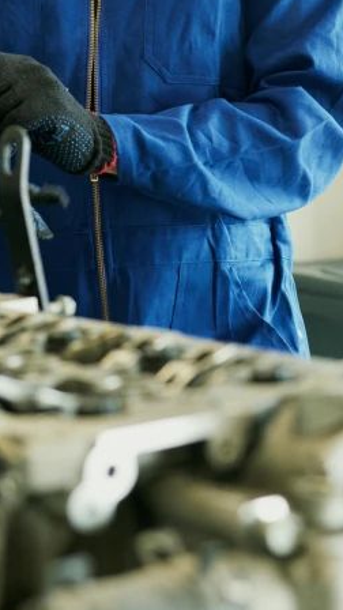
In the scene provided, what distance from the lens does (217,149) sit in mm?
1428

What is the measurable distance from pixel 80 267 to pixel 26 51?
280 millimetres

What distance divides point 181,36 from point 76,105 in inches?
11.8

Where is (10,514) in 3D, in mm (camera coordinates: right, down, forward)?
(-73, 95, 573)

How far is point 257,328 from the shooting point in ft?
5.12

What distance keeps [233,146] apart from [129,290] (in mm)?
228

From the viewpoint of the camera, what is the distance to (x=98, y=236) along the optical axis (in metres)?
1.52

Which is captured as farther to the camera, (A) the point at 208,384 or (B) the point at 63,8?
(B) the point at 63,8

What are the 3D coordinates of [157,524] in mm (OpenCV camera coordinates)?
(-7, 110, 638)

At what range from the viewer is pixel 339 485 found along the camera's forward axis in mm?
585

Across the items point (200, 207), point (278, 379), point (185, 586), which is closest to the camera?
point (185, 586)

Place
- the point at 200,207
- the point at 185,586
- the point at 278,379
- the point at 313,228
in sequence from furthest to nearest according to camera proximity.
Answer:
the point at 313,228, the point at 200,207, the point at 278,379, the point at 185,586

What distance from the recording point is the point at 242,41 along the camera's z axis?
1566 mm

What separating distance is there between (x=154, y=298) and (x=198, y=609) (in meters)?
1.02

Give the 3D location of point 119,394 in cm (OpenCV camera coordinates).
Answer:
(-3, 5, 64)

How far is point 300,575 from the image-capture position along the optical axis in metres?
0.56

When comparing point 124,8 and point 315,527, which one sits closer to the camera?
point 315,527

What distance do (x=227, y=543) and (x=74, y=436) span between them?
92 millimetres

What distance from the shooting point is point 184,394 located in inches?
25.4

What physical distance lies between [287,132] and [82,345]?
766 millimetres

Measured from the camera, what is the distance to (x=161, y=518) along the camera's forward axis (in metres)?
0.63

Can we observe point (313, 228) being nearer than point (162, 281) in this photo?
No

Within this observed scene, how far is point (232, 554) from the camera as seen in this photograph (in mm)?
576
